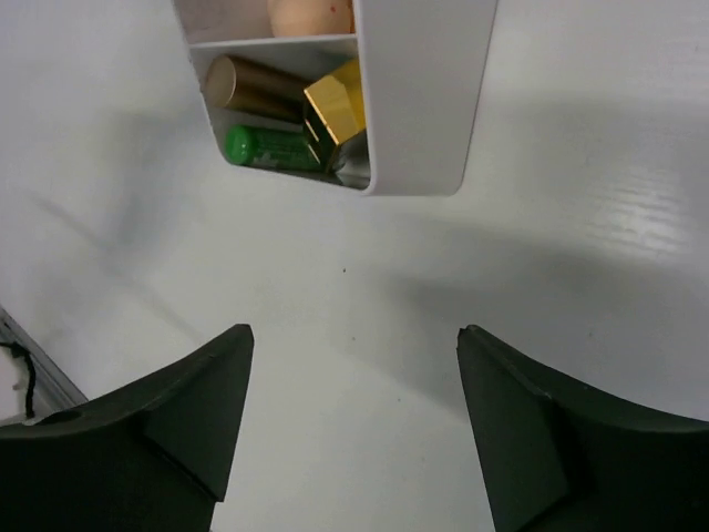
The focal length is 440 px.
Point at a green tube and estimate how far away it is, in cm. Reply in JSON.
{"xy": [252, 146], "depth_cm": 19.4}
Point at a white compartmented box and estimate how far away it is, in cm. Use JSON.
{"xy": [422, 49], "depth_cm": 15.0}
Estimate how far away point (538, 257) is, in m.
0.19
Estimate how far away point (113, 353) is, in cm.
47.9
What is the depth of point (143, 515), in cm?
7.9
